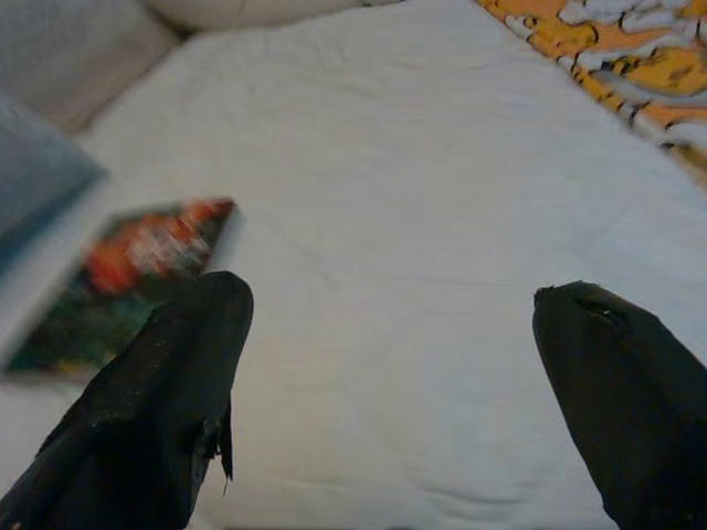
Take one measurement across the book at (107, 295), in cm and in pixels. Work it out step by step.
Physical size ≈ 21.5 cm
Edges: (27, 372), (206, 200)
Size in pixels = √((206 - 27)² + (372 - 200)²) = 248 px
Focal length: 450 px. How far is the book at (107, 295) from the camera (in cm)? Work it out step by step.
Distance from the camera = focal length × physical size / size in pixels = 450 × 21.5 / 248 = 39.0 cm
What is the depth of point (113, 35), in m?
0.909
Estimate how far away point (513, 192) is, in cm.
43.2
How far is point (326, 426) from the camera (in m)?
0.288
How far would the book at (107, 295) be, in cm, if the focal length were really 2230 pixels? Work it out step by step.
Distance from the camera = focal length × physical size / size in pixels = 2230 × 21.5 / 248 = 193.3 cm
